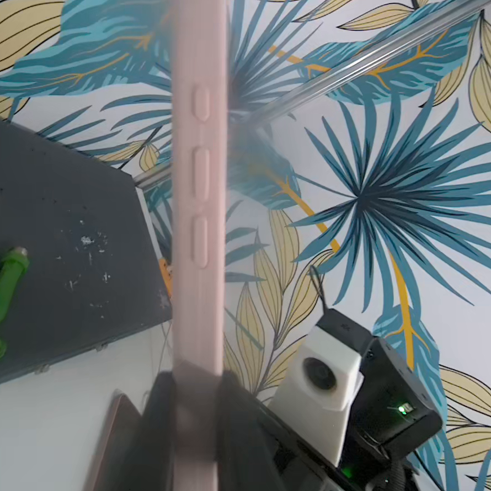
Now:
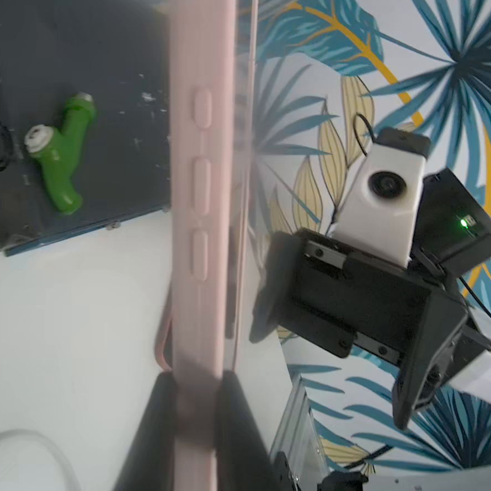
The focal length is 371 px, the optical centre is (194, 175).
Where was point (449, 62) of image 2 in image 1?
[352, 197]
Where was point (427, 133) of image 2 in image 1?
[345, 258]
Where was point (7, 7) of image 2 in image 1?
out of view
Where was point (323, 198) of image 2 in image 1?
[263, 323]
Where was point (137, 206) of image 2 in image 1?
[66, 348]
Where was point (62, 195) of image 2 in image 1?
out of view
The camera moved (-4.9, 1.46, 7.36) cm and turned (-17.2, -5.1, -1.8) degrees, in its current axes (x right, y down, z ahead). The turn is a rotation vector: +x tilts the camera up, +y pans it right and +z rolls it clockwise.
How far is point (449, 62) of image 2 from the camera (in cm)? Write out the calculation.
In image 1: (352, 197)
Lens distortion: small, but non-square pixels can throw off triangulation
Depth ≈ 66.6 cm
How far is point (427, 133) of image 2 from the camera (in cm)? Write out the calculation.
In image 1: (345, 258)
Lens distortion: small, but non-square pixels can throw off triangulation
Depth ≈ 68.4 cm
